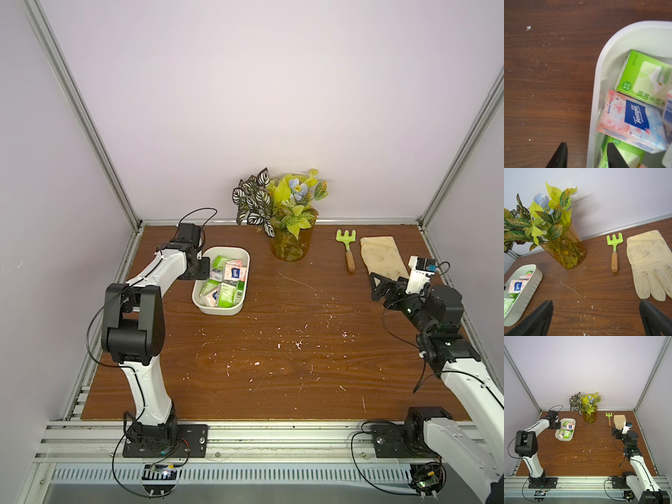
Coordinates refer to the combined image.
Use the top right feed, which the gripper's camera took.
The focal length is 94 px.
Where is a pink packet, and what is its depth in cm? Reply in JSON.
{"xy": [633, 120], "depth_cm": 11.3}
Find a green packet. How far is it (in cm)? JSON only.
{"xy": [648, 78], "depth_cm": 13.1}
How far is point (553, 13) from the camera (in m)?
0.158
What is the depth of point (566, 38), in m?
0.157
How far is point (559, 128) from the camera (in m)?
0.157
